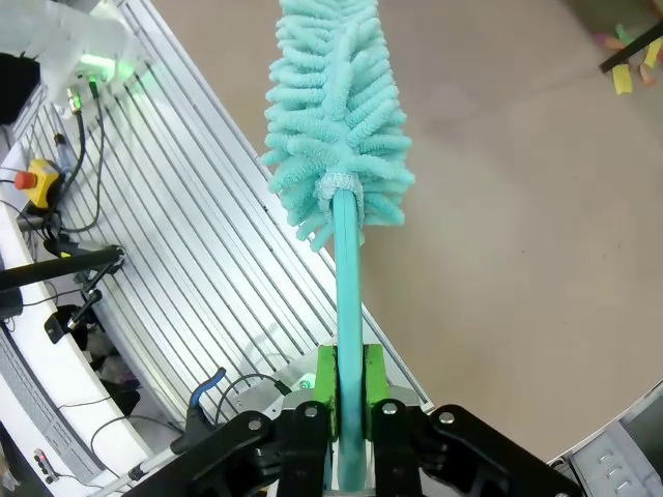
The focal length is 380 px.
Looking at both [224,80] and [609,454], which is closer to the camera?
[224,80]

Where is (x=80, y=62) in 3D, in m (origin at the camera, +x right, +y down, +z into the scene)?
(-0.416, -0.342, 0.500)

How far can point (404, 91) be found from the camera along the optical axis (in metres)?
0.365

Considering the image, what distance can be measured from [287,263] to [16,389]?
0.755 m

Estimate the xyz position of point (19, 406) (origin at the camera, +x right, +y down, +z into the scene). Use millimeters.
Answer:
(-744, 366, 667)

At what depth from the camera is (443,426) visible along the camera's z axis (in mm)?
91

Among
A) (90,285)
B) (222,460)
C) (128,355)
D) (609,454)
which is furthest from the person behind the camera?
(609,454)

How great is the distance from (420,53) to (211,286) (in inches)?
17.88

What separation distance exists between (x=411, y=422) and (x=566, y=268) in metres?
0.342

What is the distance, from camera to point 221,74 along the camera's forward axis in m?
0.413

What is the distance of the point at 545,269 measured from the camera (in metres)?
0.351

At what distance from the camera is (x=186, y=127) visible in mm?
557

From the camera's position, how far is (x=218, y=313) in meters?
0.600

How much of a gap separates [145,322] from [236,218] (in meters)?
0.273

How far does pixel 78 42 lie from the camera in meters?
0.474

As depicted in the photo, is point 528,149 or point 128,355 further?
point 128,355

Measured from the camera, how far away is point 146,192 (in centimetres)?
59.3
